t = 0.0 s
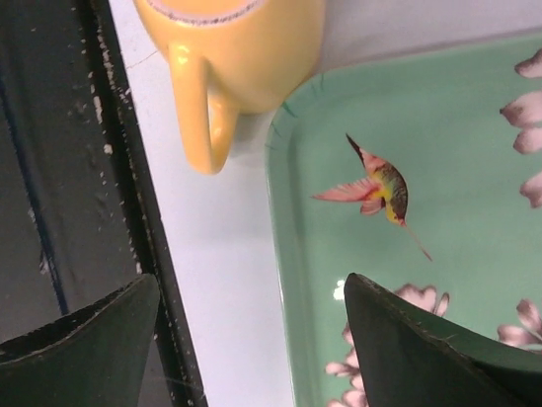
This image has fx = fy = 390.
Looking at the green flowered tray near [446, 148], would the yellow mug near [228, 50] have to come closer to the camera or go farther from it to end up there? Farther
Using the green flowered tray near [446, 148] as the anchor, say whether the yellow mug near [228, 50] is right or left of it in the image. Left
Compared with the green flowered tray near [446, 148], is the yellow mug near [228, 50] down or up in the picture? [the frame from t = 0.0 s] Up
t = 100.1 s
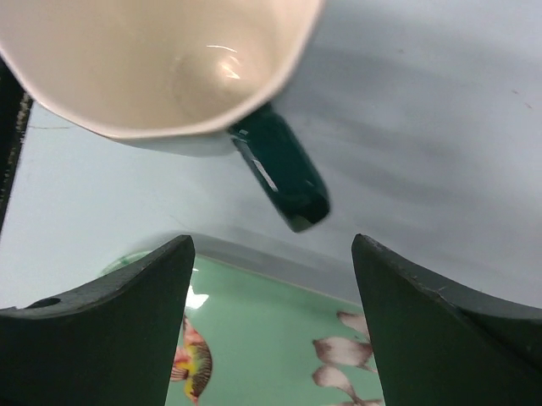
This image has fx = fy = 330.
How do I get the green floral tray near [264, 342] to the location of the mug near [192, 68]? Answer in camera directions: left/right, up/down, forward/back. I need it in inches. Left by 1.6 inches; up by 6.2 inches; back by 0.1 inches
